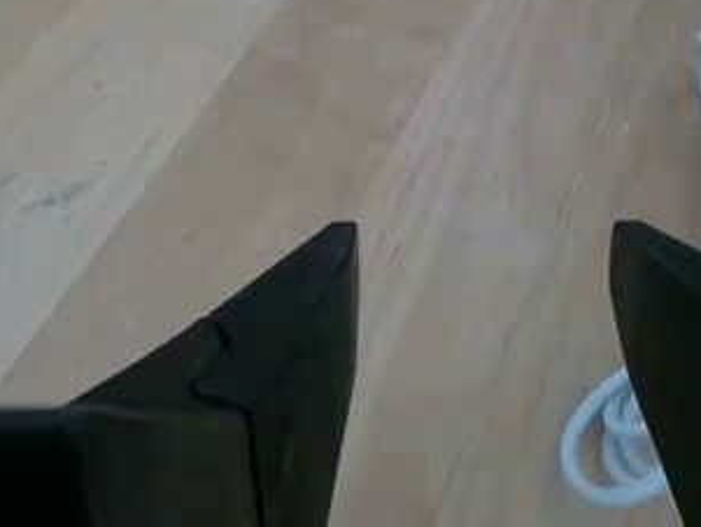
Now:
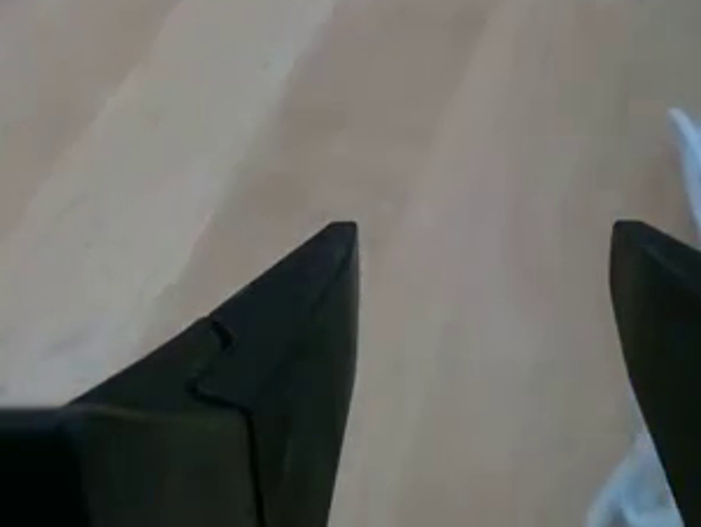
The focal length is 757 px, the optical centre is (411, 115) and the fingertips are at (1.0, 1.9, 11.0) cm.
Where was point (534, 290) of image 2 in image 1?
[539, 200]
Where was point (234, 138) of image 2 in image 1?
[245, 18]
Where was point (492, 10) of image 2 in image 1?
out of view
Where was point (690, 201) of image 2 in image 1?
out of view
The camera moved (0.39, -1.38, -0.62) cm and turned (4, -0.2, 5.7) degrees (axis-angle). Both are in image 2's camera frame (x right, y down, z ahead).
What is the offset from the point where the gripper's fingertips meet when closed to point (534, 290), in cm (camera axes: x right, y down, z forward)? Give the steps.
Match in image 1: (539, 200)
Lens distortion: small
Corrected for the turn = (539, 200) rotated by (-4, 0.2, -5.7) degrees = (554, 241)
Shift in y = 241 - 290 = -49 px
Pixels from centre = 241 - 115 = 126 px
Depth = (focal length * move down - pixels from centre * move ahead) / shift = (757 * (-1.38) - 126 * (-0.62)) / (-49) = (-1044.66 - (-78.12)) / (-49) = -966.54 / (-49) = 19.7 cm
Right of the camera = (x - centre x) * depth / focal length = (534 - 411) * 19.7 / 757 = 3.2 cm
Down from the camera = (y - centre y) * depth / focal length = (290 - 115) * 19.7 / 757 = 4.6 cm
From the fingertips = (right, down, depth) - fingertips = (3.2, 4.6, 19.7) - (1.0, 1.9, 11.0) = (2.2, 2.7, 8.7) cm
If I closed now, would that point be between the fingertips? no
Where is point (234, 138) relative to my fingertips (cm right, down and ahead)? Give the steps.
Match in image 1: (245, 18)
Lens distortion: small
Corrected for the turn = (245, 18) rotated by (-4, 0.2, -5.7) degrees = (243, 88)
Shift in y = 88 - 138 = -50 px
Pixels from centre = 88 - 115 = -27 px
Depth = (focal length * move down - pixels from centre * move ahead) / shift = (757 * (-1.38) - (-27) * (-0.62)) / (-50) = (-1044.66 - 16.74) / (-50) = -1061.4 / (-50) = 21.2 cm
Right of the camera = (x - centre x) * depth / focal length = (234 - 411) * 21.2 / 757 = -5.0 cm
Down from the camera = (y - centre y) * depth / focal length = (138 - 115) * 21.2 / 757 = 0.6 cm
From the fingertips = (right, down, depth) - fingertips = (-5.0, 0.6, 21.2) - (1.0, 1.9, 11.0) = (-6.0, -1.3, 10.2) cm
If I closed now, would that point be between the fingertips? no
